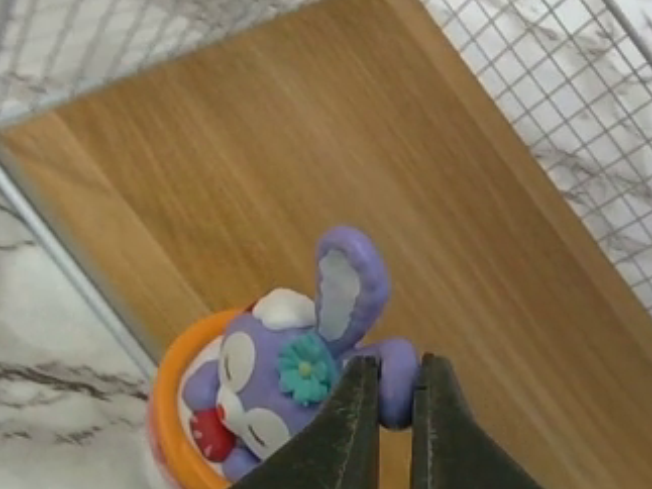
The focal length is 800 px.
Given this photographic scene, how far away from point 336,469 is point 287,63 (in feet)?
0.74

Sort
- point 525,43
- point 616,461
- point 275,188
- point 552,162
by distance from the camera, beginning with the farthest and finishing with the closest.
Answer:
1. point 525,43
2. point 552,162
3. point 616,461
4. point 275,188

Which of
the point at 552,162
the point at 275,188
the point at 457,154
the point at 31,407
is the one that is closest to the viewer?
the point at 31,407

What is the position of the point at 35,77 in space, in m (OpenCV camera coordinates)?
(-0.090, -0.052, 0.264)

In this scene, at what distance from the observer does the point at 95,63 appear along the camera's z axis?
276 millimetres

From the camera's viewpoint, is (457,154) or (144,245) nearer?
(144,245)

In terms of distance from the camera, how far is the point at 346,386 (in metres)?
0.13

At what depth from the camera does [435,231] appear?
29.8cm

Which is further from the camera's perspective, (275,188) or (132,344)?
(275,188)

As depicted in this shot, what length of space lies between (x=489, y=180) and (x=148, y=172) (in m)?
0.14

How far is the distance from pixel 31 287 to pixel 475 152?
17.7 cm

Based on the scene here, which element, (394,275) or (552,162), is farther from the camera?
(552,162)

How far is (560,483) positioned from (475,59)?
0.20 metres

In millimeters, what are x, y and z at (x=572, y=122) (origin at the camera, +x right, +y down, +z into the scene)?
(123, -61, 387)

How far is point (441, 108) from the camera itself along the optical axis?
1.072ft

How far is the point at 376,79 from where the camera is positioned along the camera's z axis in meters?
0.32

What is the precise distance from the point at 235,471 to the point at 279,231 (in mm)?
106

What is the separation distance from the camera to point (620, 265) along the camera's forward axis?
363 millimetres

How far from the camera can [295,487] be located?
0.09 metres

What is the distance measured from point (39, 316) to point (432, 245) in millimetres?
136

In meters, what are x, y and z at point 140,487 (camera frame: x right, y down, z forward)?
(-0.051, 0.068, 0.228)

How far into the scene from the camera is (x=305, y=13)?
0.31 m

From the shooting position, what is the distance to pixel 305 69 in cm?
30.0
